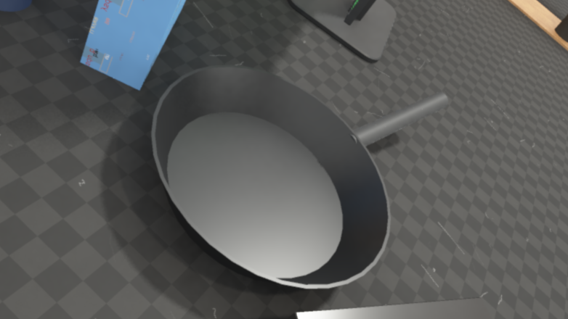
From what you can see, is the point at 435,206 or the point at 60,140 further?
the point at 435,206

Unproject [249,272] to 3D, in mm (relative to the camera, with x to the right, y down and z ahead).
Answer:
(-26, 85, 366)

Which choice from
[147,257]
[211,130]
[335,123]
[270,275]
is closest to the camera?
[147,257]

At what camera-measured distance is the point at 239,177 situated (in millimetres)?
463

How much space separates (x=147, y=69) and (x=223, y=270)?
197 millimetres

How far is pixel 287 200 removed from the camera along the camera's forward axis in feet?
1.566

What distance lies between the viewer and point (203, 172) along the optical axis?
17.50 inches

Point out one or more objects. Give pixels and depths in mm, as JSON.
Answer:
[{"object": "pan", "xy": [274, 175], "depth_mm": 489}]

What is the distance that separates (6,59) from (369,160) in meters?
0.352

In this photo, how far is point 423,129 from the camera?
0.702m

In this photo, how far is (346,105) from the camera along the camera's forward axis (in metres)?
0.639

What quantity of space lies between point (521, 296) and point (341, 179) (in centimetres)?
26.1

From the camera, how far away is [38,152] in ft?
1.239

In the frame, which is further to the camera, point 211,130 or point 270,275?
point 211,130

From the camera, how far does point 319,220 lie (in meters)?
0.483

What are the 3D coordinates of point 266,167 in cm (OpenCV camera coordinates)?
(-1.7, 0.8, 49.0)

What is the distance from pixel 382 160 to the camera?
0.605 metres

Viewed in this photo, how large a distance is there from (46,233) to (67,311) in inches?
2.30
